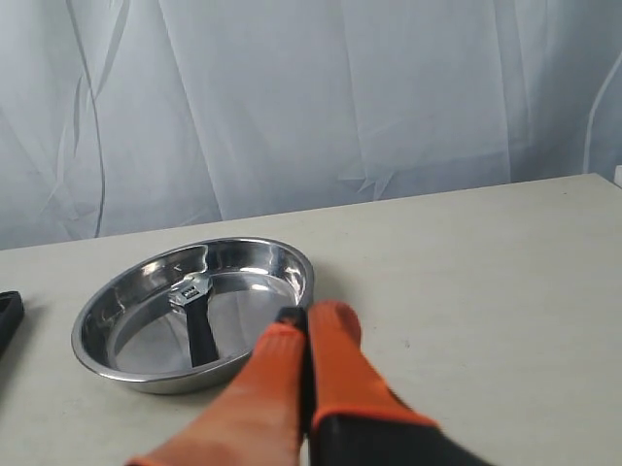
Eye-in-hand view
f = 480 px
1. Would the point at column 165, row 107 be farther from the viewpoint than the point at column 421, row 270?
Yes
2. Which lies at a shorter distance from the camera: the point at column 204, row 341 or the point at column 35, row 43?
The point at column 204, row 341
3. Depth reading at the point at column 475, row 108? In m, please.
Roughly 0.703 m
